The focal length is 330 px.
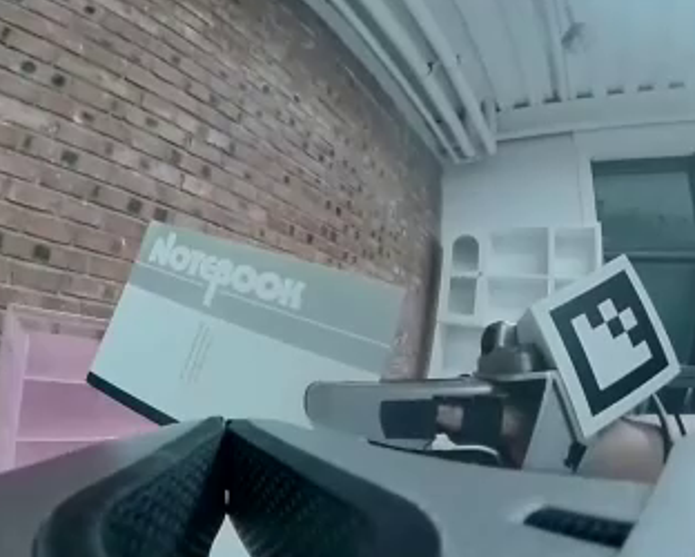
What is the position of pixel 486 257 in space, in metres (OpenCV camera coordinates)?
(0.933, -0.132, 2.353)

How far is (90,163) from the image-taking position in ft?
1.929

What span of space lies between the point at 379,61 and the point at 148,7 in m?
1.423

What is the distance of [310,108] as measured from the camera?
4.322ft

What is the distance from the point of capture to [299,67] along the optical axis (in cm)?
125.8

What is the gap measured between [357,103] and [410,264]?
3.466ft

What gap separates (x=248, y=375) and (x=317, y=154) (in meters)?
1.296

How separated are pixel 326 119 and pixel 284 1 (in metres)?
0.551

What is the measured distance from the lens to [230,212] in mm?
976

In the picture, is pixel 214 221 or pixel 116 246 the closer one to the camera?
pixel 116 246

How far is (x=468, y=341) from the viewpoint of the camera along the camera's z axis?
2.395m

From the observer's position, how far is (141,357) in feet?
0.658

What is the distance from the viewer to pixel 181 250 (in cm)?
22.6

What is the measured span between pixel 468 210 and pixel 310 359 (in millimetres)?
2787

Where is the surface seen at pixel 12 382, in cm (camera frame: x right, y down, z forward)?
(-40.1, 14.6, 27.2)

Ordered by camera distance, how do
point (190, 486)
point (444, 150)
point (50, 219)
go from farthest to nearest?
1. point (444, 150)
2. point (50, 219)
3. point (190, 486)

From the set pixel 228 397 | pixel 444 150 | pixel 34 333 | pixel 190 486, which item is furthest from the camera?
pixel 444 150

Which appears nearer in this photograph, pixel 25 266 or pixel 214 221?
pixel 25 266

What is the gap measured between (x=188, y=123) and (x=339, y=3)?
40.69 inches

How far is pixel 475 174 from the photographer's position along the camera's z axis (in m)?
2.762

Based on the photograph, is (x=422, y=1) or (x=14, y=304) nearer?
(x=14, y=304)

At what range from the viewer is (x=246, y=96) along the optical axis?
3.309 feet

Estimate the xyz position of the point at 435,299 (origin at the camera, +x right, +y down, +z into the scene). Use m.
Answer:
(0.673, 0.161, 2.715)
